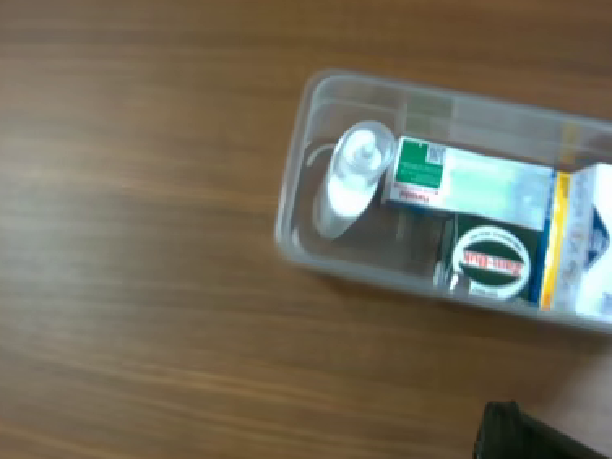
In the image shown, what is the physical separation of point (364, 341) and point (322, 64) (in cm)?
23.8

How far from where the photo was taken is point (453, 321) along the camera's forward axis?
0.44m

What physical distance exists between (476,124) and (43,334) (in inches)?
14.43

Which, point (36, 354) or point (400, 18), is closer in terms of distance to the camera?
point (36, 354)

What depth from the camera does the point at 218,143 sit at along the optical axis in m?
0.44

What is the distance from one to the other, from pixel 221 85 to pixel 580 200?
0.29m

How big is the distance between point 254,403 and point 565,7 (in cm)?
43.4

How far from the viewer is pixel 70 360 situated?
396 millimetres

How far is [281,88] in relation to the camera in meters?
0.46

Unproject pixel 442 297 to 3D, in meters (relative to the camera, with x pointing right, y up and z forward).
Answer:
(0.106, -0.055, 0.439)

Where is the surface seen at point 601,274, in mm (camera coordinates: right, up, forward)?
(194, -31, 381)

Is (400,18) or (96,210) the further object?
(400,18)

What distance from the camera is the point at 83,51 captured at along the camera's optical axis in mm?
447

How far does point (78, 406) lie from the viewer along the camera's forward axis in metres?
0.39

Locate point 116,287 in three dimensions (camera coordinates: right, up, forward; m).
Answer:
(-0.155, -0.048, 0.411)

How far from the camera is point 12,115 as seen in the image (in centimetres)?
42.9

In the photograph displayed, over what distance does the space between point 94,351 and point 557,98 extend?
1.446 feet

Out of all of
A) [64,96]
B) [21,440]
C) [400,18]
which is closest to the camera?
[21,440]

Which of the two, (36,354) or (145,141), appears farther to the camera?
(145,141)

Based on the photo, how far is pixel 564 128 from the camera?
37.6 centimetres

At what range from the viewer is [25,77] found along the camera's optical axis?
1.433ft

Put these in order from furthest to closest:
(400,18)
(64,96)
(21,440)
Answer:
(400,18) → (64,96) → (21,440)

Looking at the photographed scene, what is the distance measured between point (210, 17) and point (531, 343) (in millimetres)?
383
